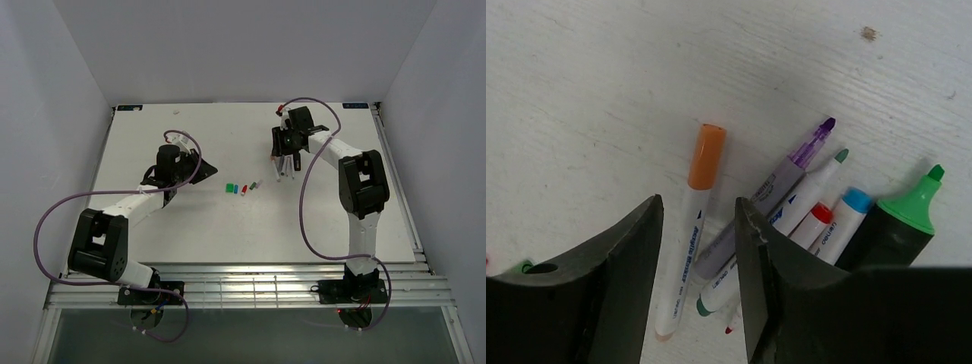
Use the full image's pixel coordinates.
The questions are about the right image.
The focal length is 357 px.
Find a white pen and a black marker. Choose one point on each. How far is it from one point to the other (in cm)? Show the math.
White pen: at (686, 260), depth ≈ 19.0 cm
Black marker: at (894, 233), depth ≈ 15.3 cm
Offset across the image ≈ 9.5 cm
Depth offset = 19.0 − 15.3 = 3.7 cm
Distance = √(offset across the image² + depth offset²) = √(9.5² + 3.7²) = 10.2 cm
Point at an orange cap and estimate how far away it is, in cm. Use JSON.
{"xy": [708, 156], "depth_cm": 17.0}
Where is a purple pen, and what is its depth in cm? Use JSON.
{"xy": [785, 181], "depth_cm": 16.7}
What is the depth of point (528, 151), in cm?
19.7
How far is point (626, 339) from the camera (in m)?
0.091
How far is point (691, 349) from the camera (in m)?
0.205
